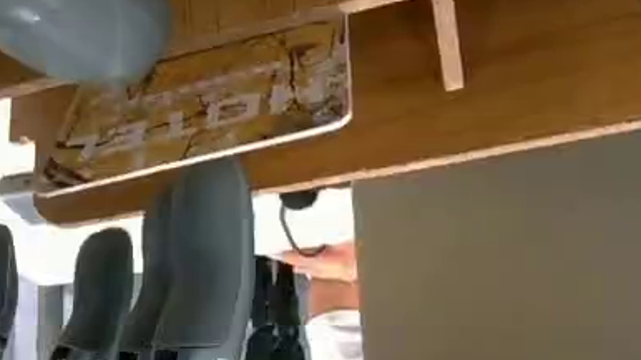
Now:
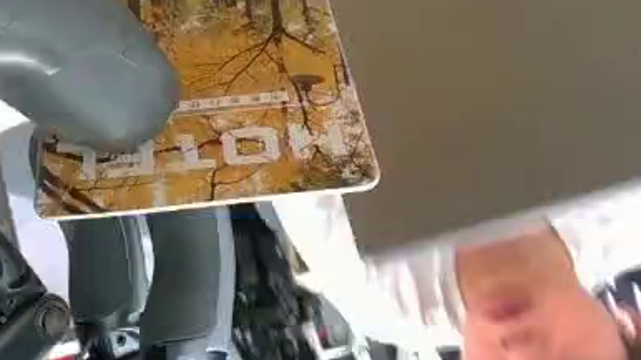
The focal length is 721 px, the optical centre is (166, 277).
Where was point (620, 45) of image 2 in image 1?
out of view
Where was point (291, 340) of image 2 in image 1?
out of view
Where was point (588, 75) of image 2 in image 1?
out of view
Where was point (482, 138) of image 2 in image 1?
out of view
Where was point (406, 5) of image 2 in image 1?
[488, 341]
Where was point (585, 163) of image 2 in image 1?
out of view
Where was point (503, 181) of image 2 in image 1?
out of view
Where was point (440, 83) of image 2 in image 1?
out of view
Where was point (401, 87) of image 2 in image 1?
out of view
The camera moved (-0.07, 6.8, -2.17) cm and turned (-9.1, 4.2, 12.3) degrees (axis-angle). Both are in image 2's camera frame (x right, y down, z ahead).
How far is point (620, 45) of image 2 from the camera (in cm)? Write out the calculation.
Same point in image 1: out of view, so can't triangulate
Estimated depth: about 25.6 cm
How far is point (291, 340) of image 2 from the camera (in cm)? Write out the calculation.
Same point in image 1: out of view, so can't triangulate
Estimated depth: about 208.9 cm
